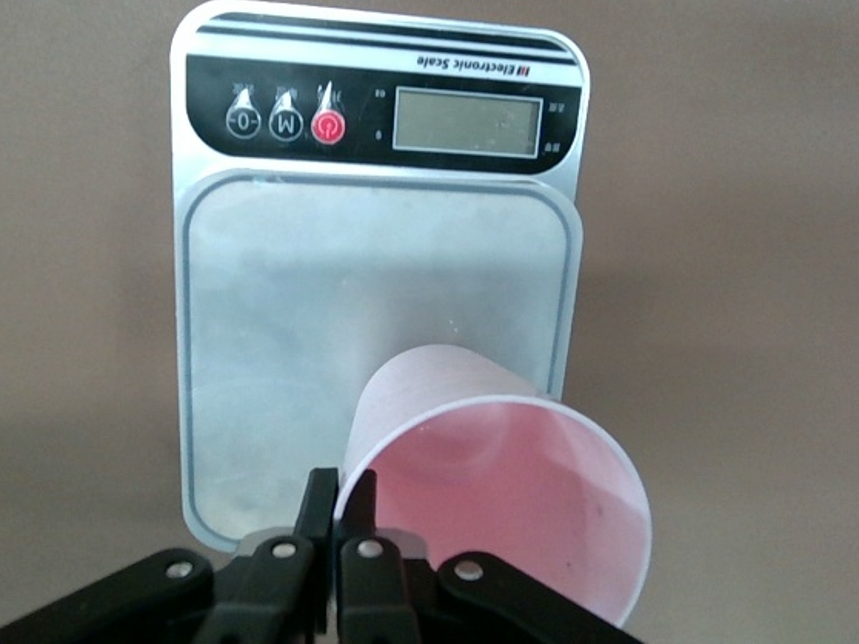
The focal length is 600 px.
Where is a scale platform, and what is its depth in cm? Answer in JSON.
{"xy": [376, 167], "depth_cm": 21.3}
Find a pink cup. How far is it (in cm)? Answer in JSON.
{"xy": [491, 467], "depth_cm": 22.3}
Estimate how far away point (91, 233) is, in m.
0.226
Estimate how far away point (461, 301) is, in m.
0.216
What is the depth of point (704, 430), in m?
0.284
